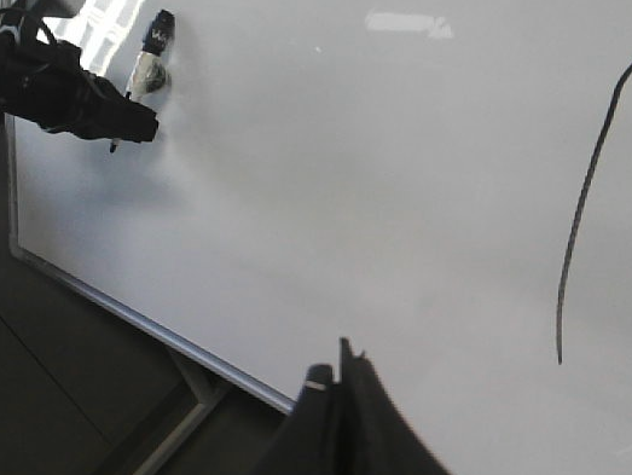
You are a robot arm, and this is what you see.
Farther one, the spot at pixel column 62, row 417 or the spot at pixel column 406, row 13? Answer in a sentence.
Of the spot at pixel column 62, row 417 and the spot at pixel column 406, row 13, the more distant from the viewpoint is the spot at pixel column 62, row 417.
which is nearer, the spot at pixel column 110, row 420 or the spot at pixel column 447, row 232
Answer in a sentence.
Of the spot at pixel column 447, row 232 and the spot at pixel column 110, row 420, the one nearer the lens is the spot at pixel column 447, row 232.
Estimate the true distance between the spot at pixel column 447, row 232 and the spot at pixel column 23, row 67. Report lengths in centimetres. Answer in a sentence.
As the crow flies, the spot at pixel column 447, row 232 to the spot at pixel column 23, row 67 is 33.9 cm.
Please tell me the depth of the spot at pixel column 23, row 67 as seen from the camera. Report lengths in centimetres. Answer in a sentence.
The spot at pixel column 23, row 67 is at a depth of 45.9 cm.
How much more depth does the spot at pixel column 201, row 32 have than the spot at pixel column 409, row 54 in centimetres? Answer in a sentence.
The depth gap between the spot at pixel column 409, row 54 and the farther spot at pixel column 201, row 32 is 12.1 cm.
